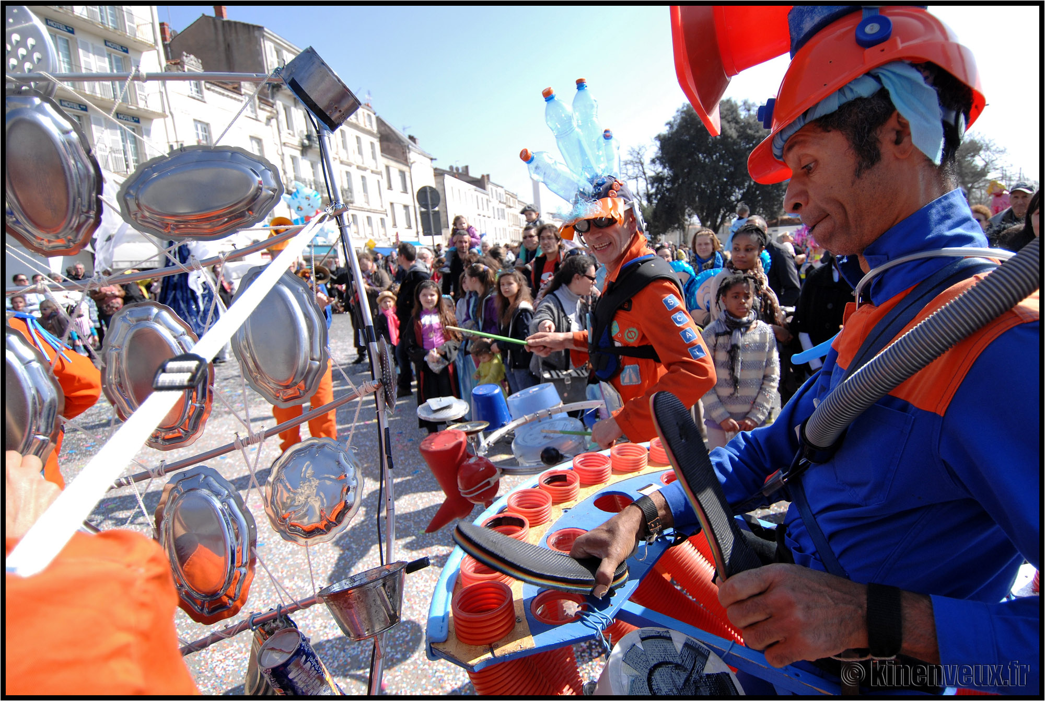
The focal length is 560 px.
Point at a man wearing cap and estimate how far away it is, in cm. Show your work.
Location: (631, 319)
Edges: (604, 177), (654, 436)
Span in the image = √((654 - 604)² + (436 - 177)²) = 264 px
Real span ≈ 90.9 cm
Distance = focal length · real span / span in the image = 560 · 90.9 / 264 = 192.8 cm
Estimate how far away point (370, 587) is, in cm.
114.7
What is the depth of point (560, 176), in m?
2.235
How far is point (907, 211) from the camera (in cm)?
97.0
